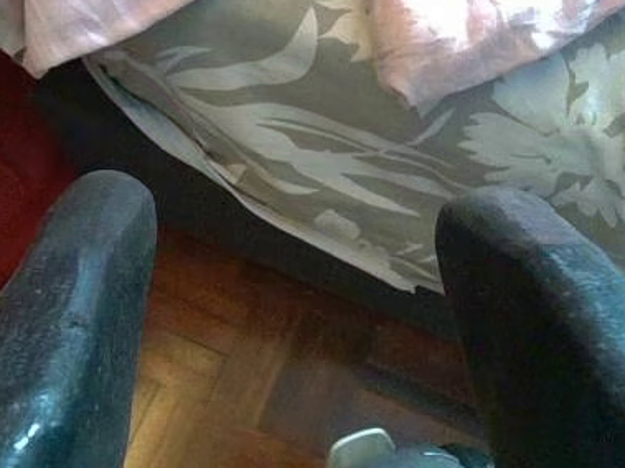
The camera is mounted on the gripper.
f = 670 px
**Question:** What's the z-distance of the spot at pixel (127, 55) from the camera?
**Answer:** roughly 0.394 m

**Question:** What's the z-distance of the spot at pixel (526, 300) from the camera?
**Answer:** roughly 0.077 m

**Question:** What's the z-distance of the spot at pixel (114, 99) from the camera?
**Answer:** roughly 0.477 m

